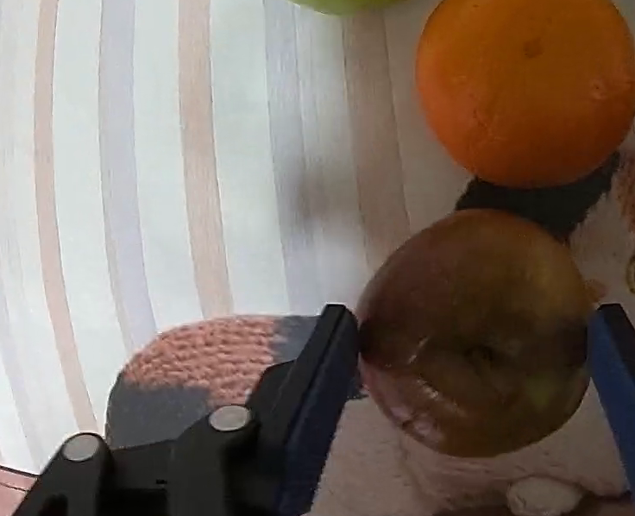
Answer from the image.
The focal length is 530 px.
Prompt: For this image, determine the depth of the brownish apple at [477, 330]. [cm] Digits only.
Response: 10.8

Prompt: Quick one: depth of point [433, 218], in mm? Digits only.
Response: 169

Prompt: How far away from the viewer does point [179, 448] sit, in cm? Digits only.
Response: 8.0

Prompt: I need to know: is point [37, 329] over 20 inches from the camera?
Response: No

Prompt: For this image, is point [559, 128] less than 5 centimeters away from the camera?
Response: No

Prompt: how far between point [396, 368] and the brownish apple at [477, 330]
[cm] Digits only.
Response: 2.0

